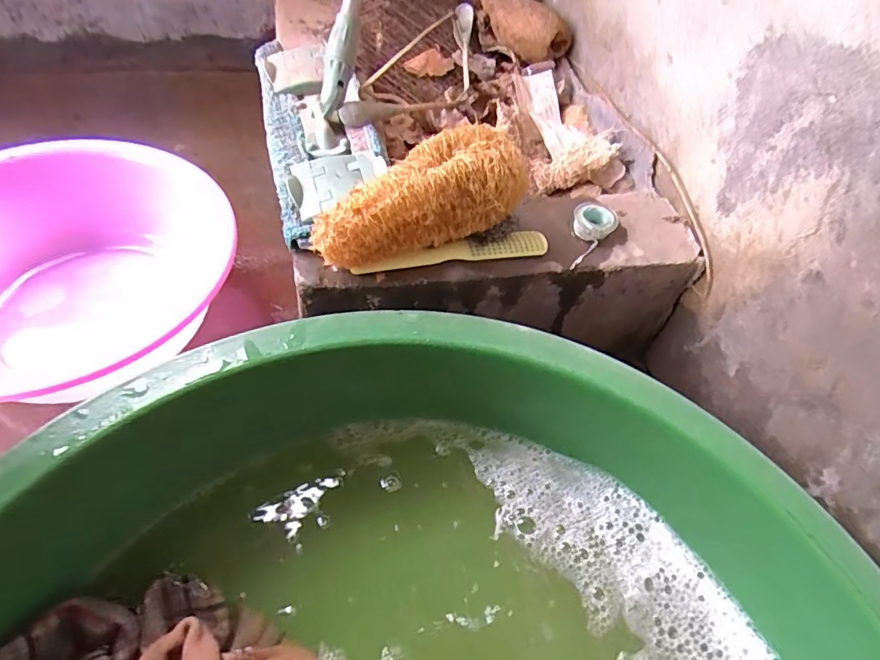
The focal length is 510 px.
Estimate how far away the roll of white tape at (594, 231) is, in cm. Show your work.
Opposite edges: (568, 269), (619, 221)
Real size parallel to the image plane ≈ 7.8 cm
Apparent size = √((619 - 568)² + (269 - 221)²) = 70 px
Depth = focal length · real size / apparent size = 510 · 7.8 / 70 = 56.8 cm
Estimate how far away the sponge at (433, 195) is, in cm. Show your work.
Opposite edges: (316, 251), (521, 149)
Real size parallel to the image plane ≈ 22.1 cm
Apparent size = √((521 - 316)² + (251 - 149)²) = 229 px
Depth = focal length · real size / apparent size = 510 · 22.1 / 229 = 49.2 cm
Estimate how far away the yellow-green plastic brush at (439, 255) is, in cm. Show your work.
Opposite edges: (351, 268), (548, 247)
Real size parallel to the image plane ≈ 20.3 cm
Apparent size = √((548 - 351)² + (268 - 247)²) = 198 px
Depth = focal length · real size / apparent size = 510 · 20.3 / 198 = 52.3 cm
